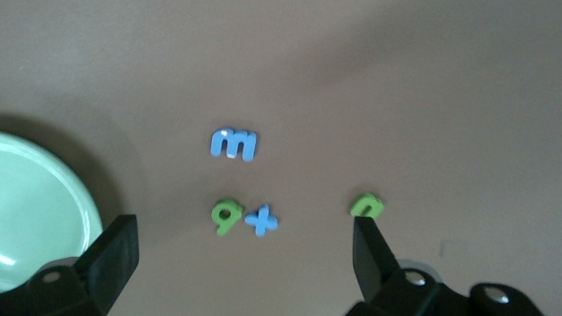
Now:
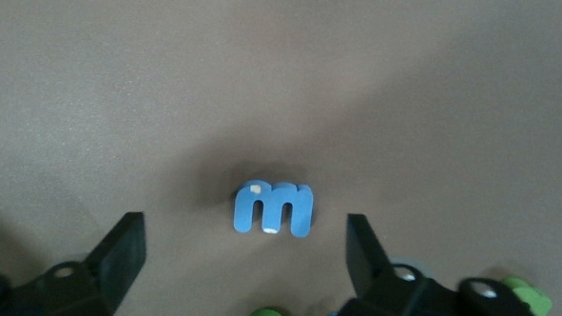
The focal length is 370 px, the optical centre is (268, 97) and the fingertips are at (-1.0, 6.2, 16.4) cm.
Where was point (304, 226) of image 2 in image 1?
[250, 155]
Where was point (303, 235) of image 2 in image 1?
[249, 160]
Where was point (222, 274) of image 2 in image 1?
[202, 178]
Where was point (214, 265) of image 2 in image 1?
[197, 173]
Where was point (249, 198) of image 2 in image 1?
[220, 138]
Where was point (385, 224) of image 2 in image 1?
[298, 158]
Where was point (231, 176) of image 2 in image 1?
[210, 125]
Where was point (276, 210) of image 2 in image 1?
[234, 146]
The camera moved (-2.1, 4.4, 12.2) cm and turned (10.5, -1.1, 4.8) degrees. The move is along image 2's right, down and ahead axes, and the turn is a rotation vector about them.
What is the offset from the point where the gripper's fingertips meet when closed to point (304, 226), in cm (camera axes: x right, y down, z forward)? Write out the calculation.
Same point in image 1: (250, 155)
Lens distortion: small, but the parallax is too slight for a reliable depth
Depth by eye ≈ 17.4 cm
Right of the camera = (x - centre x) × depth / focal length = (304 - 268) × 17.4 / 370 = 1.7 cm
Down from the camera = (y - centre y) × depth / focal length = (226 - 97) × 17.4 / 370 = 6.1 cm
Offset = (right, down, depth) - fingertips = (1.7, 6.1, 17.4) - (-1.0, 6.2, 16.4) = (2.7, -0.1, 1.0) cm
Between the fingers? maybe
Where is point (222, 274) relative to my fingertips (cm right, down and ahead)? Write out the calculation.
Same point in image 1: (202, 178)
Lens distortion: small, but the parallax is too slight for a reliable depth
Depth by eye ≈ 18.6 cm
Right of the camera = (x - centre x) × depth / focal length = (222 - 268) × 18.6 / 370 = -2.3 cm
Down from the camera = (y - centre y) × depth / focal length = (274 - 97) × 18.6 / 370 = 8.9 cm
Offset = (right, down, depth) - fingertips = (-2.3, 8.9, 18.6) - (-1.0, 6.2, 16.4) = (-1.3, 2.7, 2.2) cm
Between the fingers? no
